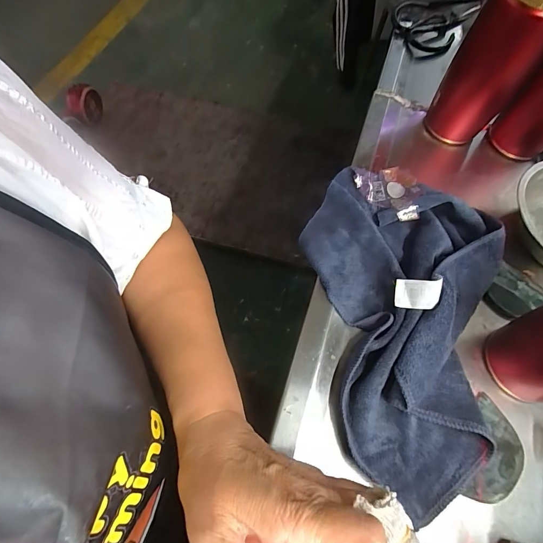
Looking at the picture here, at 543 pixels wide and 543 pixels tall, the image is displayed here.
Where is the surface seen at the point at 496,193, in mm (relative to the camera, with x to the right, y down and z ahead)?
(297, -103, 444)

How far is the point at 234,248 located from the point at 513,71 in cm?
80.4

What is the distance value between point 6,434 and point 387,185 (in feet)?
1.312

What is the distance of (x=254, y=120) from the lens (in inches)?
49.32

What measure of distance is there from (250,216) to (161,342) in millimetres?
883

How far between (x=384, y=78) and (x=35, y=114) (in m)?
0.482

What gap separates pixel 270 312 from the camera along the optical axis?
1055 mm

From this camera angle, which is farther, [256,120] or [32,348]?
[256,120]

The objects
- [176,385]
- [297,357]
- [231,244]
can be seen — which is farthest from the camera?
[231,244]

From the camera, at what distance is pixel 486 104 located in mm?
406

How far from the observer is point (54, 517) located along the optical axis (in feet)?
0.474

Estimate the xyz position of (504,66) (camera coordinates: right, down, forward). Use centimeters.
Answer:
(25.7, -22.7, 37.1)

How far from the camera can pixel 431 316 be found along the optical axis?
0.310 meters

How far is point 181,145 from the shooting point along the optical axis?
116.6 cm

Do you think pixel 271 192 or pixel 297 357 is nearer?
pixel 297 357

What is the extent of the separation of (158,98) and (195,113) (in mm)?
159

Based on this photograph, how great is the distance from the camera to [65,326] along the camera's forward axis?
0.580 ft

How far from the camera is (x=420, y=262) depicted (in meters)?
0.352

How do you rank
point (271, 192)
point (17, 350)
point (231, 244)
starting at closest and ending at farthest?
point (17, 350) → point (231, 244) → point (271, 192)

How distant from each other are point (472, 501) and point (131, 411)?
0.971ft

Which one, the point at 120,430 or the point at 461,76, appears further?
the point at 461,76

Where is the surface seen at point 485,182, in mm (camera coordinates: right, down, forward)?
(288, -120, 452)

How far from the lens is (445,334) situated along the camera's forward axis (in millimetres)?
298
